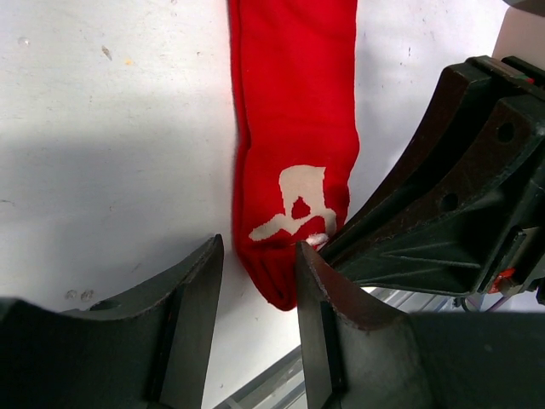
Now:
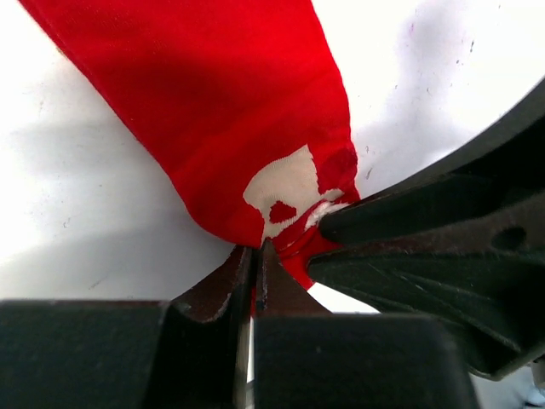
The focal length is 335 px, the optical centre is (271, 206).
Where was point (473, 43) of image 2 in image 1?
[410, 49]
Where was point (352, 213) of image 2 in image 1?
moved
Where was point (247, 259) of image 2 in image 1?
on the gripper
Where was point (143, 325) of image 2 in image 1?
on the gripper
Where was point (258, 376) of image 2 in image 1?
on the gripper
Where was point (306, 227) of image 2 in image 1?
moved
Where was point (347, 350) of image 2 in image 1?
on the gripper
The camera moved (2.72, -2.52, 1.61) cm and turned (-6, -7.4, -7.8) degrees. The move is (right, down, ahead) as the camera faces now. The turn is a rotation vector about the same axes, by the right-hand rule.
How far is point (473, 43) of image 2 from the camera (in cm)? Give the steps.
Match in image 1: (410, 49)
Lens distortion: small
Corrected for the turn = (410, 49) rotated by (6, 7.4, 7.8) degrees = (500, 17)
Disparity in x = 500 - 473 = 27 px
Pixels from centre = 500 - 271 = 229 px
Depth = (focal length * move right - pixels from centre * move ahead) / disparity = (335 * 2.72 - 229 * 1.61) / 27 = (911.2 - 368.69) / 27 = 542.51 / 27 = 20.1 cm
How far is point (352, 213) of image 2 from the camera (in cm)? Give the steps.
Match in image 1: it moved, so can't triangulate
Depth ≈ 15.4 cm
